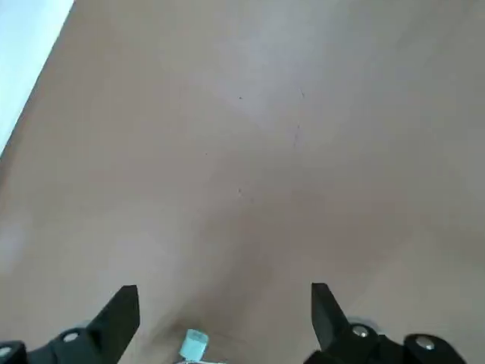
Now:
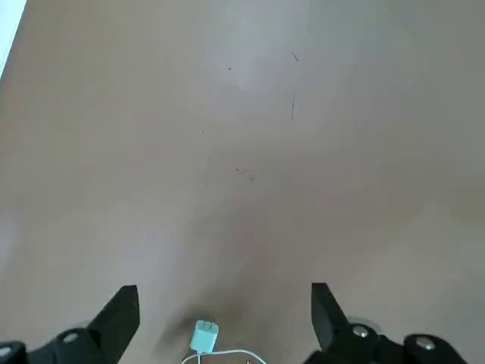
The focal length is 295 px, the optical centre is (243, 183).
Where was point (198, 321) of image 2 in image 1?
[189, 330]
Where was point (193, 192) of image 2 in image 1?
[195, 207]
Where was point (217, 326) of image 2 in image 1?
[206, 336]
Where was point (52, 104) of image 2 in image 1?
[74, 116]
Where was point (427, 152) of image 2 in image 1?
[418, 189]
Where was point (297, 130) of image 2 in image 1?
[297, 159]
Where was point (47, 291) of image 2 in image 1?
[50, 288]
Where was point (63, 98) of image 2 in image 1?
[84, 111]
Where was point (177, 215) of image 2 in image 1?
[179, 228]
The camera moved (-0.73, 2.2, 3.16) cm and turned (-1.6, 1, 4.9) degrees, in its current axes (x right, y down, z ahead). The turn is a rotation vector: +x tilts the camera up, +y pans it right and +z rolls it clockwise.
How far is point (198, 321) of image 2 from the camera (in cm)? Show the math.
Match in image 1: (189, 330)
Lens distortion: small
Corrected for the turn = (189, 330) rotated by (1.6, -1, -4.9) degrees = (197, 325)
Disparity in y = 325 - 321 = 4 px, too small to triangulate
Depth ≈ 53.3 cm
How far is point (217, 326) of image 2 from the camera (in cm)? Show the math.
Match in image 1: (206, 336)
Lens distortion: small
Corrected for the turn = (206, 336) rotated by (1.6, -1, -4.9) degrees = (214, 329)
Disparity in x = 214 - 217 = -3 px, too small to triangulate
Depth ≈ 53.6 cm
